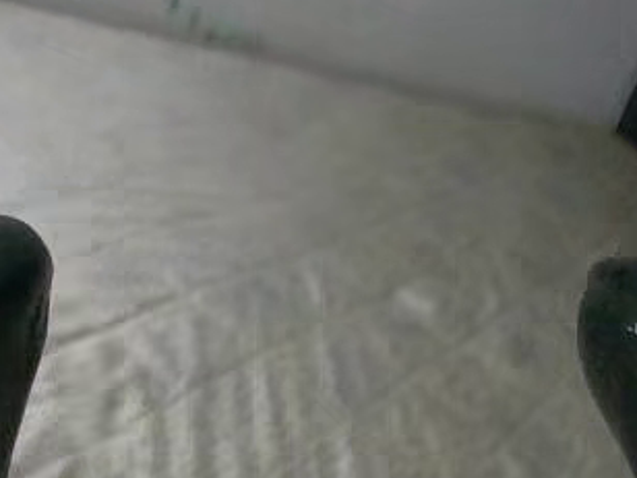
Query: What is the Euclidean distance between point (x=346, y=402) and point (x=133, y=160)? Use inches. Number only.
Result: 15.7
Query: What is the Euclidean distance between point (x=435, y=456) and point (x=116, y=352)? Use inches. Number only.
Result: 10.2
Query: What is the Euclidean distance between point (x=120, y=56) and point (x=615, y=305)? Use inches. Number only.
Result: 45.5
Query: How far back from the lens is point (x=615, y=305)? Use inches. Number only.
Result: 3.8
